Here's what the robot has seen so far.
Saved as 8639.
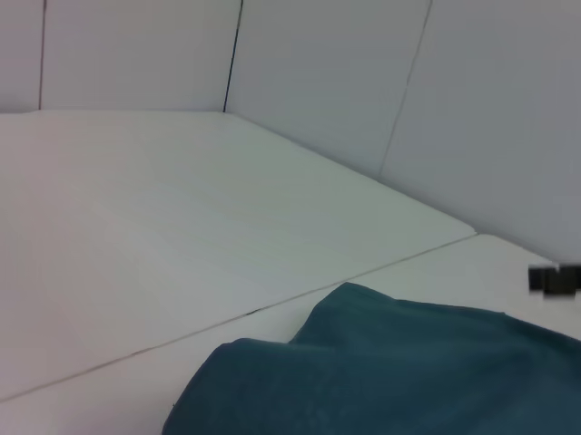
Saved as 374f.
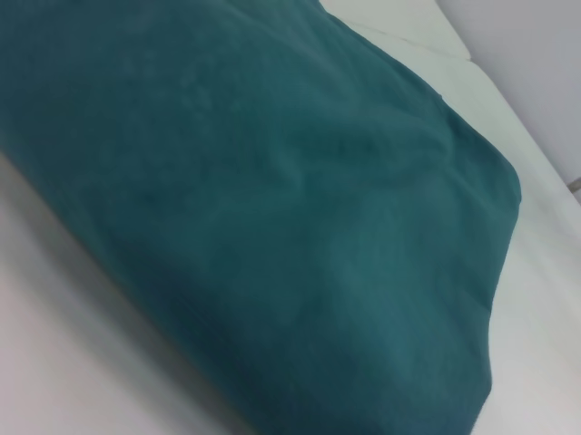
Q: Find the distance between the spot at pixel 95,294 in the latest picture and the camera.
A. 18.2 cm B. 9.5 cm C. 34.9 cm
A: A. 18.2 cm
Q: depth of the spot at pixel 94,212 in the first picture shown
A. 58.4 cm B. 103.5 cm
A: A. 58.4 cm
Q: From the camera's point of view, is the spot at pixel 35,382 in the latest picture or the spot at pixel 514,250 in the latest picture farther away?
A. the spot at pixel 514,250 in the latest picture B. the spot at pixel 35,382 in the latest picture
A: A. the spot at pixel 514,250 in the latest picture
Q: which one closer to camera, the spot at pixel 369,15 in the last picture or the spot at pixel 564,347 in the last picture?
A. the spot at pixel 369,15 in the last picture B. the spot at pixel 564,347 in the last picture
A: B. the spot at pixel 564,347 in the last picture
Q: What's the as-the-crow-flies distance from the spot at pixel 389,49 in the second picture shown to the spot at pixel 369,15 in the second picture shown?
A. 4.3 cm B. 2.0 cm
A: A. 4.3 cm
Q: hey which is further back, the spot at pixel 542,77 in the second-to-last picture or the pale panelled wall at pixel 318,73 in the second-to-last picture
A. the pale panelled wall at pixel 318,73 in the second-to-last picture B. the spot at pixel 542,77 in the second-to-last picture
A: A. the pale panelled wall at pixel 318,73 in the second-to-last picture
